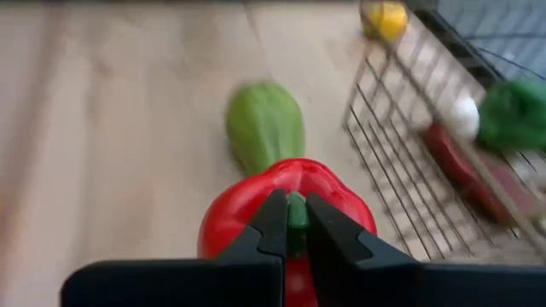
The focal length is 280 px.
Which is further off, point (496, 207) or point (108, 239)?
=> point (496, 207)
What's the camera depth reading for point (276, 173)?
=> approx. 13.0 cm
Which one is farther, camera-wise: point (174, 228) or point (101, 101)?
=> point (101, 101)
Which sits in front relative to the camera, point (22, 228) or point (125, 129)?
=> point (22, 228)
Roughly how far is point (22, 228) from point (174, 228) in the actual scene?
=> approx. 11.0 cm
